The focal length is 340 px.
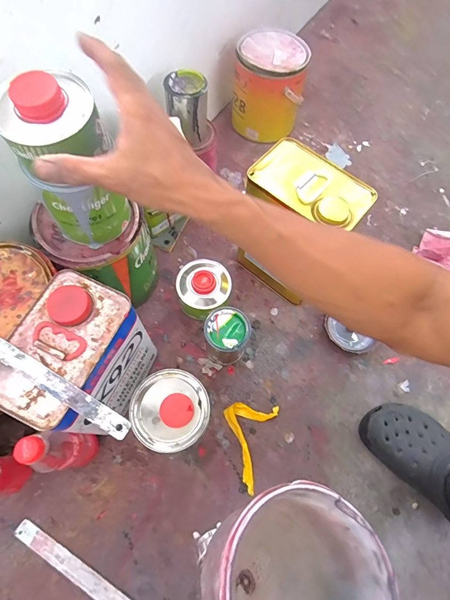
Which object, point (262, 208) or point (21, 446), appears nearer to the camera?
point (262, 208)

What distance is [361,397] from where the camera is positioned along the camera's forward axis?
2.030 feet

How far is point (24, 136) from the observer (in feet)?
1.107

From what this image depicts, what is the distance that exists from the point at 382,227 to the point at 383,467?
0.495m

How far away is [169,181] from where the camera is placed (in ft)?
0.989

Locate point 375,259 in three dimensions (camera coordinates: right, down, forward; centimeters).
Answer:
(12.9, -3.4, 29.2)

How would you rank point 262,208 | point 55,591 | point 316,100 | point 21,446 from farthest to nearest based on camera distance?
point 316,100
point 55,591
point 21,446
point 262,208

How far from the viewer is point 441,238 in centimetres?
69.7

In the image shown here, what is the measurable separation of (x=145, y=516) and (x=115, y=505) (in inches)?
1.93

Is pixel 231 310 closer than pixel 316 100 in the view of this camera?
Yes

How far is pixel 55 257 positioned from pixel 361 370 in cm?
55.1

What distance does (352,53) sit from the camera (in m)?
1.024

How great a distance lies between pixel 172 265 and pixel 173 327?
14.2cm

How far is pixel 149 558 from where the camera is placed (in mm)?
519

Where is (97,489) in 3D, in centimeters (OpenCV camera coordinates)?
(-20.5, 30.5, 54.9)

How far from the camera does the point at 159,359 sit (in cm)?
63.0

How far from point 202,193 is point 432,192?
0.734m

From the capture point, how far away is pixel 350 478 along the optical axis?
57.1cm

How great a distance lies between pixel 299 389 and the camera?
62.1cm

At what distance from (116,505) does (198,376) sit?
0.237 meters

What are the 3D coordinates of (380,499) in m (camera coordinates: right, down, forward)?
(0.255, 0.326, 0.559)

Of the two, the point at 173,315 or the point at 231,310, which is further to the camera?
the point at 173,315

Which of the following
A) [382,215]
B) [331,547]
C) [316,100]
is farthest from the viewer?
[316,100]
